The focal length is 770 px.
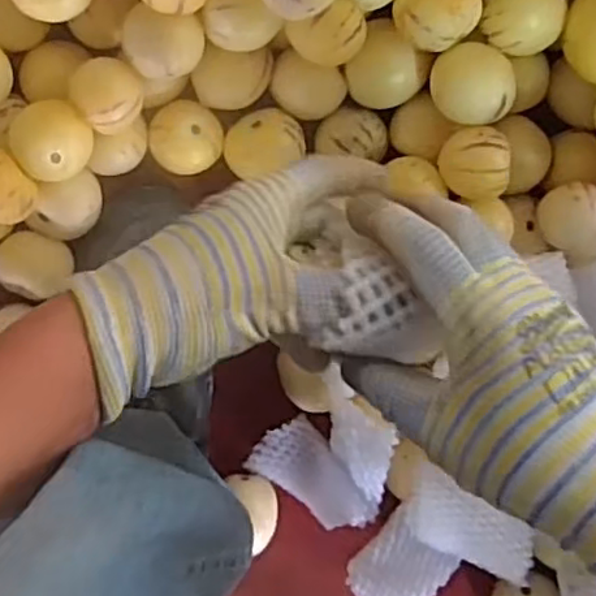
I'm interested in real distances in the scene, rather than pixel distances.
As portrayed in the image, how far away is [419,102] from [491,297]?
0.754 feet

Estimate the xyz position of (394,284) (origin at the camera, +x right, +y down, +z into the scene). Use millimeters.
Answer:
(40, -8, 324)

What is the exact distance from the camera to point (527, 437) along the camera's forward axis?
298 millimetres

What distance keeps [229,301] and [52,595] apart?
122mm

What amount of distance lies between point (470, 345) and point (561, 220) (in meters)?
0.227

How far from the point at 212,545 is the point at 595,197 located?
0.993 ft

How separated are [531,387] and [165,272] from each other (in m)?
0.143

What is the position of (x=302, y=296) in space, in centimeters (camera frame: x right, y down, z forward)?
(0.2, -0.3, 31.2)

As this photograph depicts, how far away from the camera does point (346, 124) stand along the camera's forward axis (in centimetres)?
49.4

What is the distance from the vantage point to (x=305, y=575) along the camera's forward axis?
59.2cm

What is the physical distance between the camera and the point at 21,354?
296 millimetres

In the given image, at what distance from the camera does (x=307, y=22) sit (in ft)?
1.436

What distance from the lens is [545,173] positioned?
0.510 m

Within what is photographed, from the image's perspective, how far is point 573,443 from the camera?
293 millimetres

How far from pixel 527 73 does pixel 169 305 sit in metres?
0.305

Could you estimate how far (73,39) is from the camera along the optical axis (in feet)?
1.525

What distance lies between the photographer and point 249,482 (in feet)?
1.837

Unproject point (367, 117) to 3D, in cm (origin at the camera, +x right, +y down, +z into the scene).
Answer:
(4.6, -12.0, 49.2)
